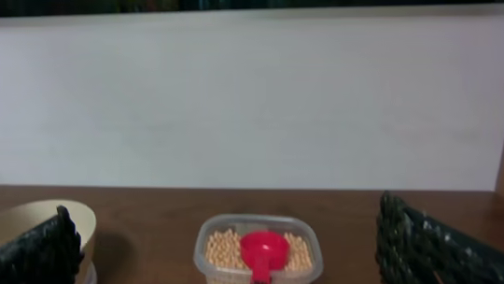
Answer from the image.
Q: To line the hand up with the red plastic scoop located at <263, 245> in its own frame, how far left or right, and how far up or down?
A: It's 61 mm to the right and 251 mm down.
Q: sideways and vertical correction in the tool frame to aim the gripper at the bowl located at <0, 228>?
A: The alignment correction needed for the bowl located at <0, 228> in gripper coordinates is 300 mm to the left and 228 mm down.
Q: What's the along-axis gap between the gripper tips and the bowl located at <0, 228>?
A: Roughly 241 mm.
